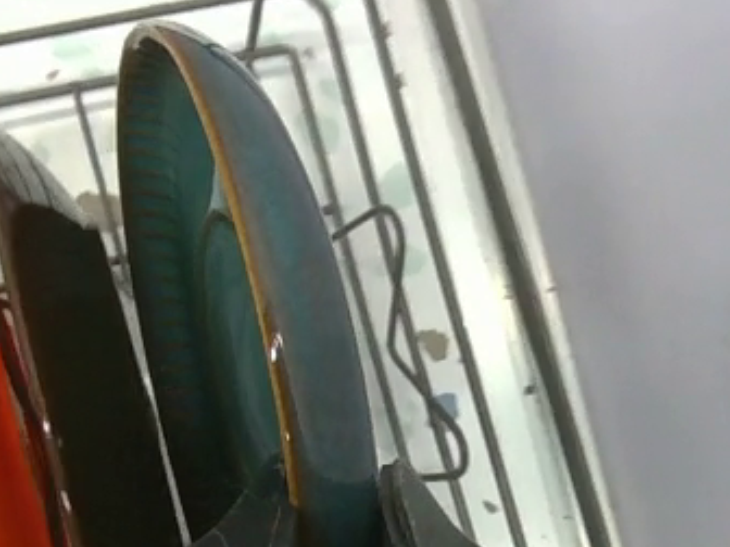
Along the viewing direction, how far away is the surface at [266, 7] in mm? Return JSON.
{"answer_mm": 336}
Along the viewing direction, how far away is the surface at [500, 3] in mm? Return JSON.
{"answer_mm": 379}
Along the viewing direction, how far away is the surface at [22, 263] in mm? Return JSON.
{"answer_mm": 160}
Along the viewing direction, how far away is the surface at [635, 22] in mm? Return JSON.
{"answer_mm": 302}
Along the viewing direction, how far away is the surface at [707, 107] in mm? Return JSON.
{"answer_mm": 275}
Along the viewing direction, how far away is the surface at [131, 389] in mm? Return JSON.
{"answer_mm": 171}
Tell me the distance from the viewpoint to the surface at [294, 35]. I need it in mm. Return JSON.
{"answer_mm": 337}
